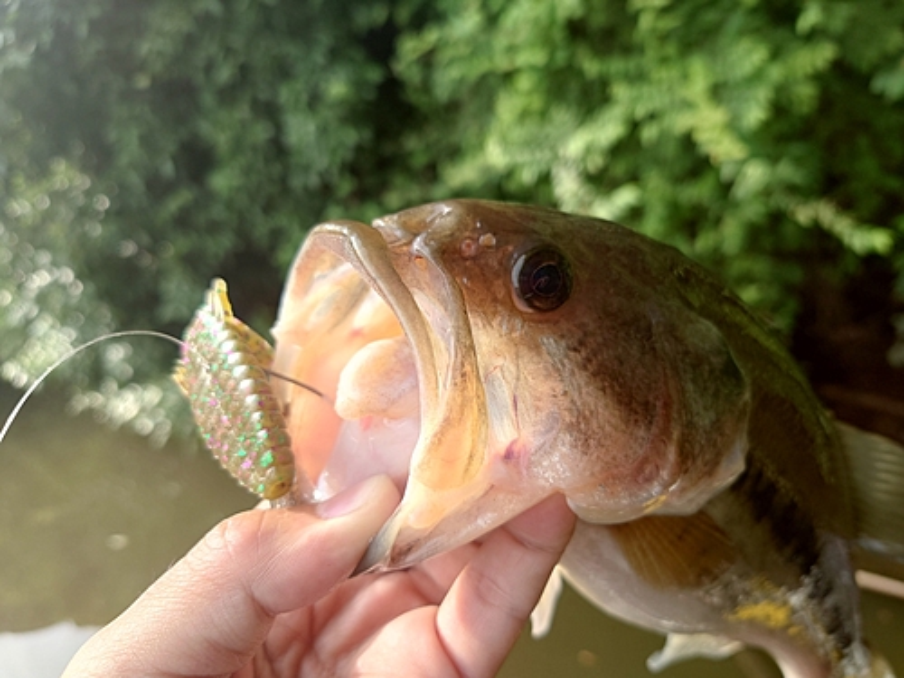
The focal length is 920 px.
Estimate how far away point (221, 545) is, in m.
0.194
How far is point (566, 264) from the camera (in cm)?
20.3
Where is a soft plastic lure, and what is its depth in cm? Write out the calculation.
Position in the image: (235, 398)
Endpoints: (210, 286), (272, 499)
Apparent span = √((272 - 210)² + (499 - 286)²) = 222 px
Real span ≈ 4.9 cm
Depth = focal length · real span / apparent span = 920 · 4.9 / 222 = 20.3 cm
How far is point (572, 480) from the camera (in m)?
0.202
